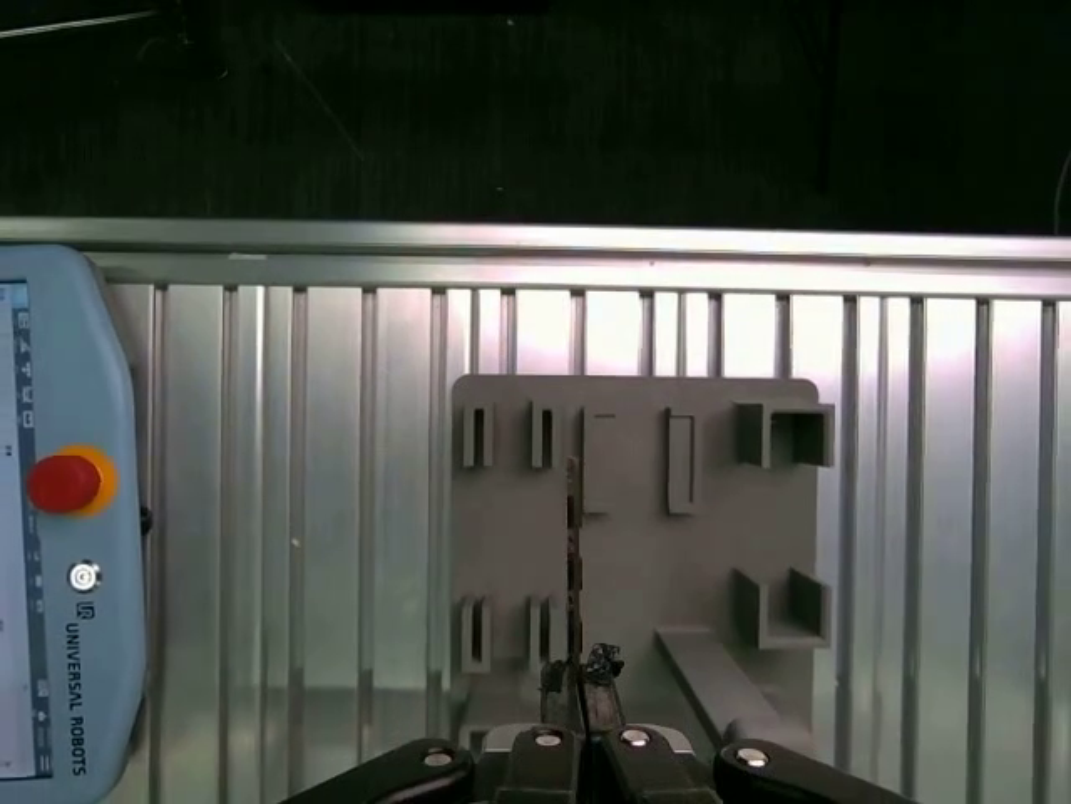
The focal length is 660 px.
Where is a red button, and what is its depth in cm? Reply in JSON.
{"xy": [66, 483], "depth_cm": 31.9}
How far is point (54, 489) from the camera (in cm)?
31.8
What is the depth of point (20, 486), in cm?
34.0
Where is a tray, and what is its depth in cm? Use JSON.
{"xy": [636, 505], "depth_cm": 37.4}
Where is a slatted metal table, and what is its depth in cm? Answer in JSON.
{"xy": [954, 505], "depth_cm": 38.4}
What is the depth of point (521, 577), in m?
0.373
